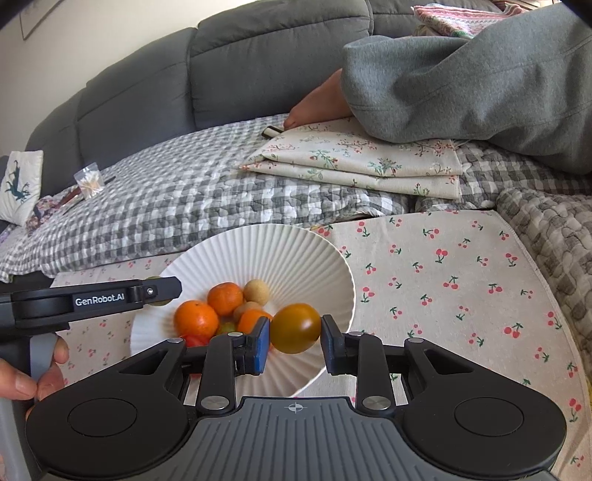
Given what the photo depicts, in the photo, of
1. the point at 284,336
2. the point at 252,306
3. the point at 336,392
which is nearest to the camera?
the point at 284,336

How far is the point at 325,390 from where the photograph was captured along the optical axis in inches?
7.92

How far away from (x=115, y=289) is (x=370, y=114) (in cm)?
38.7

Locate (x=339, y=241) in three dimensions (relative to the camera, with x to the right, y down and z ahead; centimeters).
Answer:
(4.7, -1.6, 30.3)

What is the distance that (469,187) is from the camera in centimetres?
30.3

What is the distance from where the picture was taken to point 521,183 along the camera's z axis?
0.945 ft

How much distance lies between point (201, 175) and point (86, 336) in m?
0.321

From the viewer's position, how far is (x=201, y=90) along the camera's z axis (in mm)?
731

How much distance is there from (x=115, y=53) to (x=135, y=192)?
103.1cm

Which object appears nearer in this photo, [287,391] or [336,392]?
[287,391]

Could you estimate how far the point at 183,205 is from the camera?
396 millimetres

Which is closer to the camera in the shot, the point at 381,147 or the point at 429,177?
the point at 429,177

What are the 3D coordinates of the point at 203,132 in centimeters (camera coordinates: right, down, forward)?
(-28.0, -37.2, 73.9)

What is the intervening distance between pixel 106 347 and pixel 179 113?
79.4 cm

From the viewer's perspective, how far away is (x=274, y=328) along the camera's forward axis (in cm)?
13.7

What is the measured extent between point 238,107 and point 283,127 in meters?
0.271

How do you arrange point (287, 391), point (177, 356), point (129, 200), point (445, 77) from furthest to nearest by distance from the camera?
point (129, 200) → point (445, 77) → point (287, 391) → point (177, 356)

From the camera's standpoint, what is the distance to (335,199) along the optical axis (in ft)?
1.116

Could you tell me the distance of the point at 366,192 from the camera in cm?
33.6

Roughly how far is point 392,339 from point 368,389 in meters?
0.172

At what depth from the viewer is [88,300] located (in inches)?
4.75

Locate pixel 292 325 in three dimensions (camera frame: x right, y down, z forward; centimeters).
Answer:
(-0.2, 3.4, 13.4)
